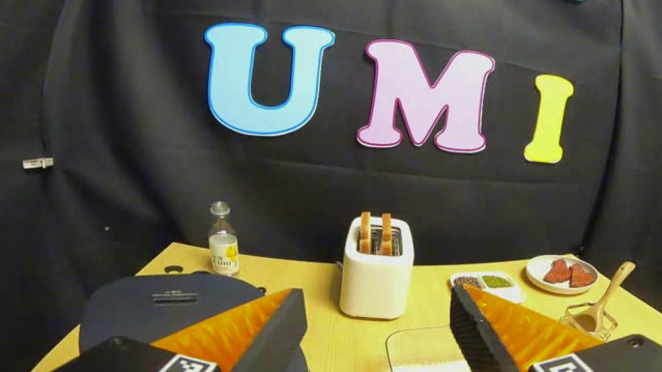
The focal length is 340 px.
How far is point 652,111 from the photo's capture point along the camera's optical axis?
63.4 centimetres

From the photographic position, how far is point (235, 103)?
30.33 inches

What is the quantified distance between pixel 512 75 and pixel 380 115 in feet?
1.28

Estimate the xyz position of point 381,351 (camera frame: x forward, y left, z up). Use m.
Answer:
(0.495, -0.073, -0.324)

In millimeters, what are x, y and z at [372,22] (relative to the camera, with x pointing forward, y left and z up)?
(725, -94, 459)

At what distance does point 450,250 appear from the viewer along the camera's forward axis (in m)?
0.87

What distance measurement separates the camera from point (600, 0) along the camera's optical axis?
64.8 cm

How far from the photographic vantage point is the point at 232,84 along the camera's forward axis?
2.495ft

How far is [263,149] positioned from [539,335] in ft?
2.51

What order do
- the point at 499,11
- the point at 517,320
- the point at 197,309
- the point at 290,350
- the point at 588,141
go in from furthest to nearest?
the point at 588,141 → the point at 499,11 → the point at 197,309 → the point at 290,350 → the point at 517,320

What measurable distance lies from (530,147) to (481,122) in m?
0.17

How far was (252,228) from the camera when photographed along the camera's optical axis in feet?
2.75

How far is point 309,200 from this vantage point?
82.9 cm

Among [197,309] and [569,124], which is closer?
[197,309]

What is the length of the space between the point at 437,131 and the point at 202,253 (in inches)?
27.71

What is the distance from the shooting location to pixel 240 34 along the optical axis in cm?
73.4

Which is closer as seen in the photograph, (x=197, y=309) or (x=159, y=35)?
(x=197, y=309)

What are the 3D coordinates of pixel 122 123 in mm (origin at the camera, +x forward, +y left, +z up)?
(765, 578, 164)

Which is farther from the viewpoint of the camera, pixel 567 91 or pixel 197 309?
pixel 567 91

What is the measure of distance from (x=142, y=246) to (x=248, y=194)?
1.263ft

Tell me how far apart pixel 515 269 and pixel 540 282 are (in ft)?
0.40

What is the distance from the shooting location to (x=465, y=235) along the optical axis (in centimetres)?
86.2

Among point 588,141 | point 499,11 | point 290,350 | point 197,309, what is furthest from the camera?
point 588,141
